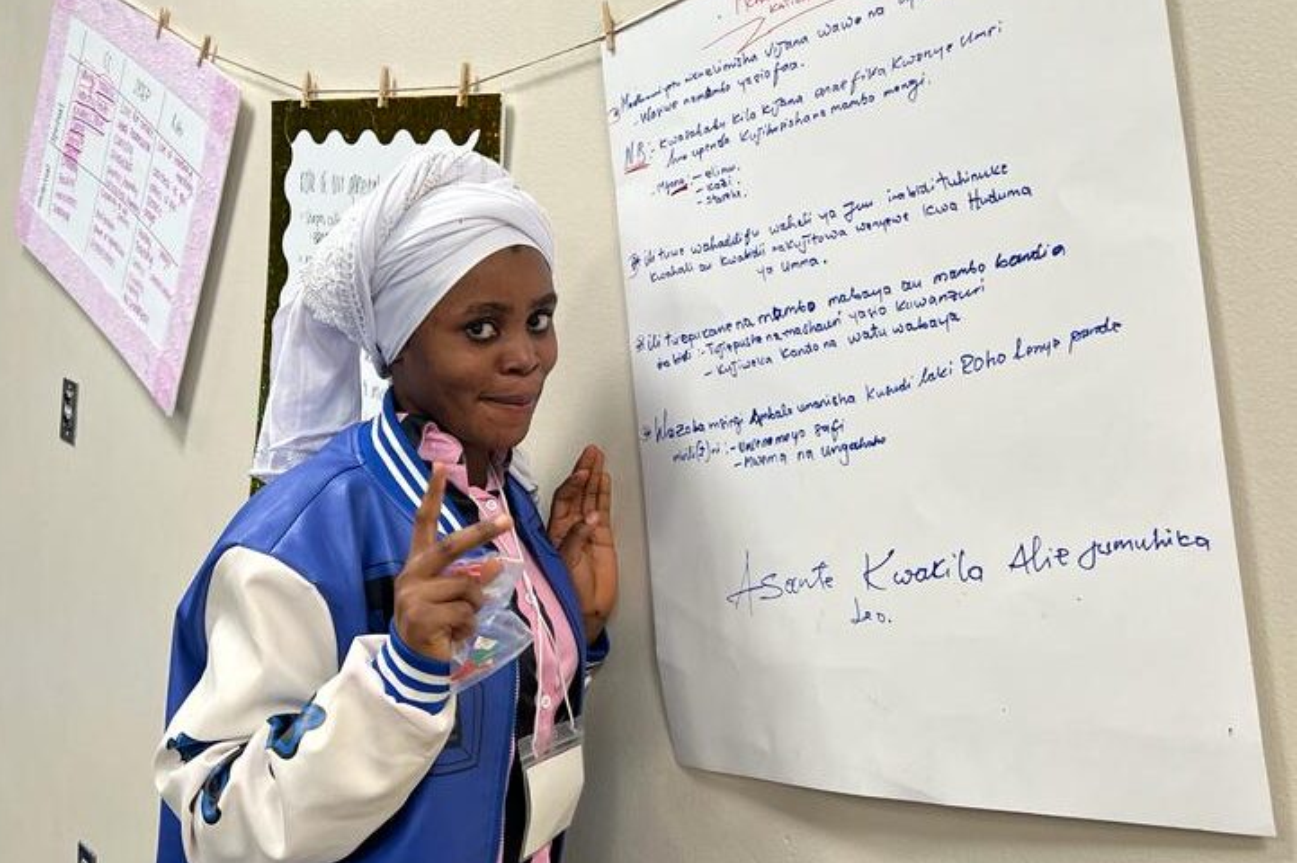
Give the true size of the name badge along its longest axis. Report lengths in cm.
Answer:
13
